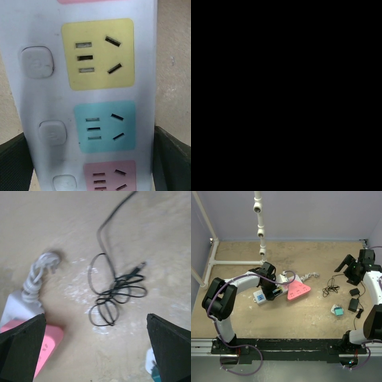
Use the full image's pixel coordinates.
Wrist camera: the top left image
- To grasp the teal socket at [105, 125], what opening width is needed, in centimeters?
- The real width of the teal socket at [105, 125] is roughly 3.0 centimeters.
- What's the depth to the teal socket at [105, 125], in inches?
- The camera is separated from the teal socket at [105, 125] by 4.1 inches.
